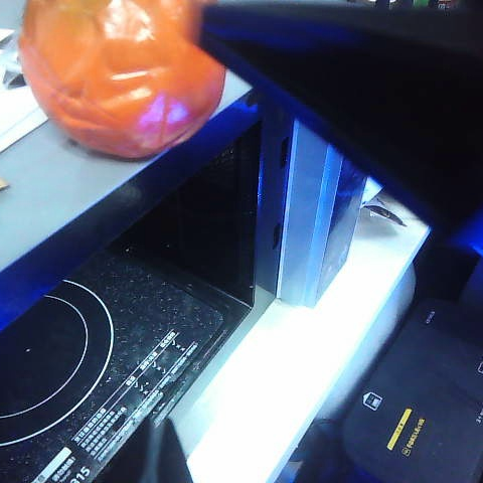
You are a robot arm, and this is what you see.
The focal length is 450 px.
The gripper is lined up with the orange at (122, 74) once it moves 1 in to the left and 2 in up.
